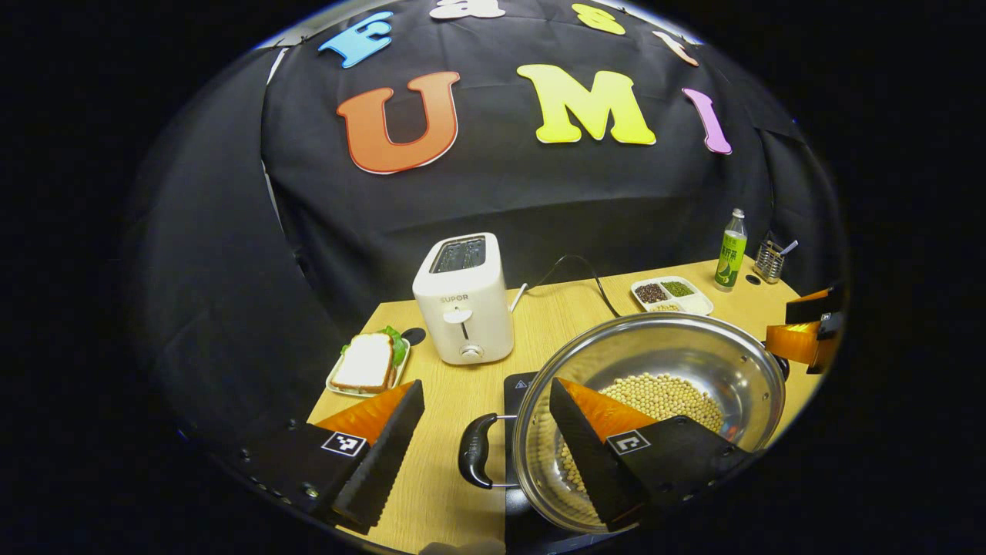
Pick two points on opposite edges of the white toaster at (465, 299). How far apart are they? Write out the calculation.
Real span ≈ 11.1 cm
Endpoints: (420, 308), (505, 293)
Span in the image = √((505 − 420)² + (308 − 293)²) = 86 px
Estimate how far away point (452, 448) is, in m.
0.228
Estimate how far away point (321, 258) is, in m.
0.557
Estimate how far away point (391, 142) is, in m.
0.436
